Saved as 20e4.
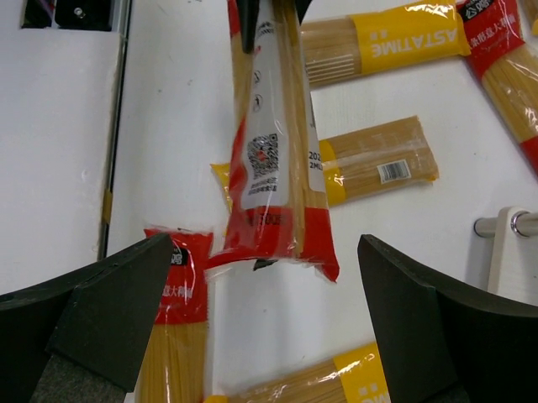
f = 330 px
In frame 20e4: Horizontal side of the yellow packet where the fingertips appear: left
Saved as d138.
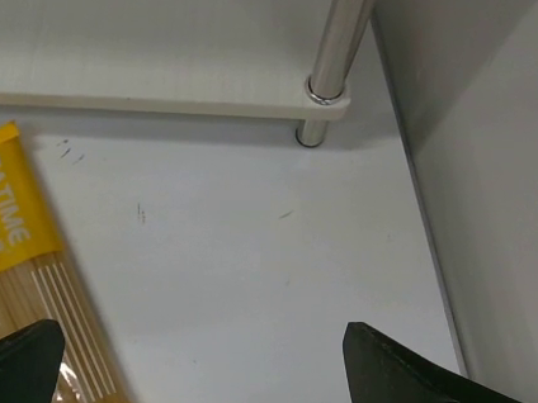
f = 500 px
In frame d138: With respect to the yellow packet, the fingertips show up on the right side of the frame.
